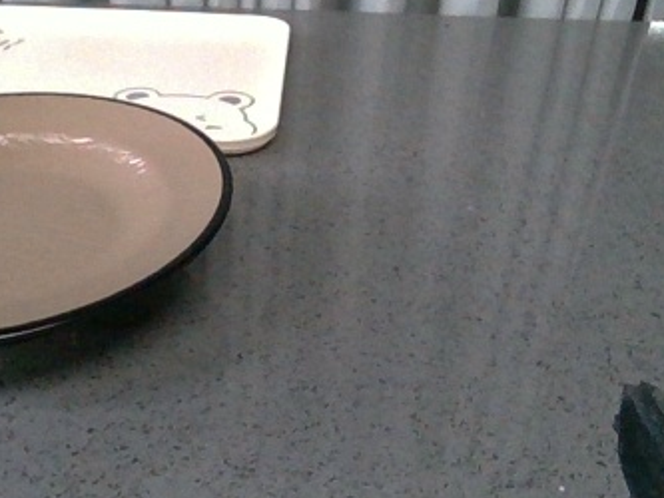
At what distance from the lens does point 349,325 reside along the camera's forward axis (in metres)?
0.362

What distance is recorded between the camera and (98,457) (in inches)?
11.00

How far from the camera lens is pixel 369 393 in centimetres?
32.4

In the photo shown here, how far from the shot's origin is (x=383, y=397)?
1.060ft

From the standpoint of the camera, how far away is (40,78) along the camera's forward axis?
0.591 meters

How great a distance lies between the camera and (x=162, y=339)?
341 mm

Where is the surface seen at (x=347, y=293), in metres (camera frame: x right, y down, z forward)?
(0.006, 0.021, 0.382)

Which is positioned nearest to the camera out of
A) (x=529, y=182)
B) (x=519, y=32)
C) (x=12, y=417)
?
(x=12, y=417)

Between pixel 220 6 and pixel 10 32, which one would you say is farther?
pixel 220 6

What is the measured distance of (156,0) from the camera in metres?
0.789

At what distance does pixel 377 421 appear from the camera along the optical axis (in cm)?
31.2

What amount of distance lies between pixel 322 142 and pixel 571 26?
14.80 inches

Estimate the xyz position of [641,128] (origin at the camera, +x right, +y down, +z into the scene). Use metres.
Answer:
(0.212, -0.084, 0.585)

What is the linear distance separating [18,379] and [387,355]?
0.506 ft

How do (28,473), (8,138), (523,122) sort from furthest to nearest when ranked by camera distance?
(523,122), (8,138), (28,473)

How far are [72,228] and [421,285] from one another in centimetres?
17.2

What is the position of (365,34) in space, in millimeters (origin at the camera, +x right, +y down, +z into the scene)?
(29, -197, 734)

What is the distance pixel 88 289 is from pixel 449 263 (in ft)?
0.615

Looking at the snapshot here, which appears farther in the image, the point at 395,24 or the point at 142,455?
the point at 395,24

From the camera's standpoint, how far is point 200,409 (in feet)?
1.004

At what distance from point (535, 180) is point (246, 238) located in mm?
190

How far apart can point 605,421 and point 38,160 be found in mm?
300

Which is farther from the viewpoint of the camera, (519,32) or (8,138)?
(519,32)
